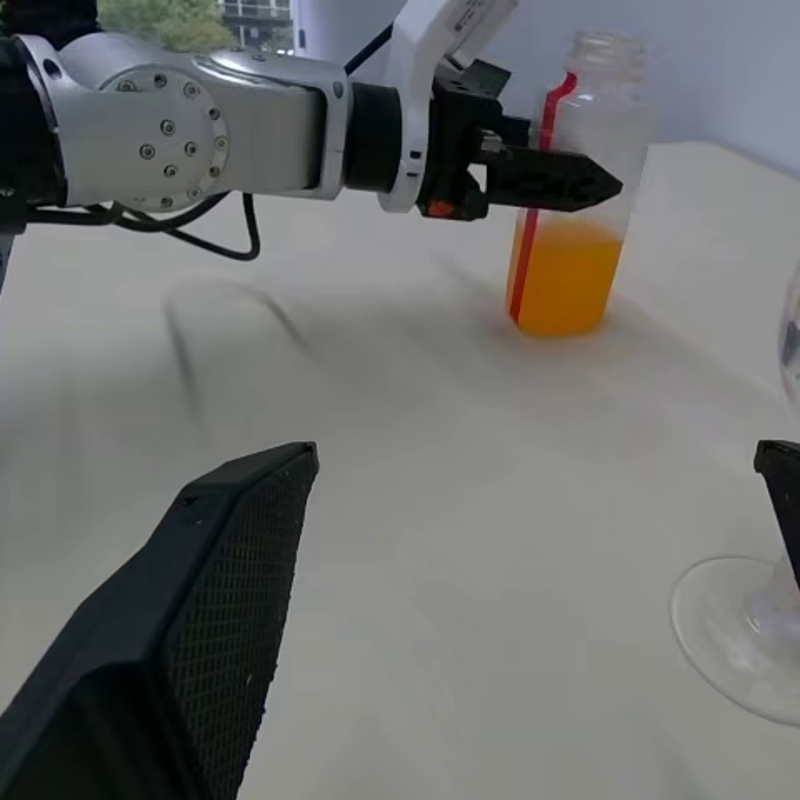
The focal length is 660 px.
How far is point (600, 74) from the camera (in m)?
0.305
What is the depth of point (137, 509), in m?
0.252
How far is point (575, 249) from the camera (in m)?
0.360
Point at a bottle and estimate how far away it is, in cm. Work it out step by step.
Position in the image: (597, 115)
Edges: (539, 336), (617, 34)
Size in the image = √((617 - 539)² + (336 - 34)²) = 312 px
True size ≈ 16.0 cm
Distance from the camera = focal length · true size / size in the image = 660 · 16.0 / 312 = 33.8 cm
